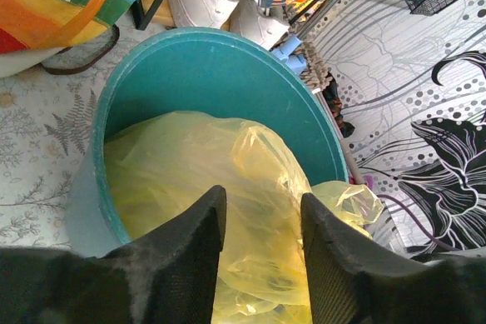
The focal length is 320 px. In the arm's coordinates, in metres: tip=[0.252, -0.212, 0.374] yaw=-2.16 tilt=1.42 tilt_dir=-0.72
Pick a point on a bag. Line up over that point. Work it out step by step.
Bag: pixel (241, 207)
Spot straight below the gripper: (75, 271)
Offset right in the picture ≈ 0.009 m
Offset up in the picture ≈ 0.004 m
Picture right, in the arm's axes = (cos(yaw), sin(yaw)) = (cos(-2.16), sin(-2.16)) = (-0.556, -0.831)
Picture up, in the arm's axes = (-sin(yaw), cos(yaw)) = (0.831, -0.556)
Move = offset right × picture right + offset up × picture up = 0.009 × (-0.556, -0.831) + 0.004 × (0.831, -0.556) = (-0.002, -0.010) m
Goal = tip + move = (0.252, -0.212) + (-0.002, -0.010) = (0.250, -0.222) m
Distance to move = √((-0.002)² + (-0.010)²) = 0.010 m
Lined up to begin with (within 0.02 m)? 0.010 < 0.02, so yes
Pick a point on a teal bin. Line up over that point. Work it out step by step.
Teal bin: pixel (208, 66)
Spot straight below the gripper: (75, 271)
Offset right in the picture ≈ 0.020 m
Offset up in the picture ≈ 0.175 m
Picture right, in the arm's axes = (cos(yaw), sin(yaw)) = (cos(-2.16), sin(-2.16)) = (-0.556, -0.831)
Picture up, in the arm's axes = (-sin(yaw), cos(yaw)) = (0.831, -0.556)
Move = offset right × picture right + offset up × picture up = 0.020 × (-0.556, -0.831) + 0.175 × (0.831, -0.556) = (0.134, -0.114) m
Goal = tip + move = (0.252, -0.212) + (0.134, -0.114) = (0.386, -0.326) m
Distance to move = √(0.134² + (-0.114)²) = 0.176 m
Lined up to begin with (within 0.02 m)? 0.176 ≥ 0.02, so no
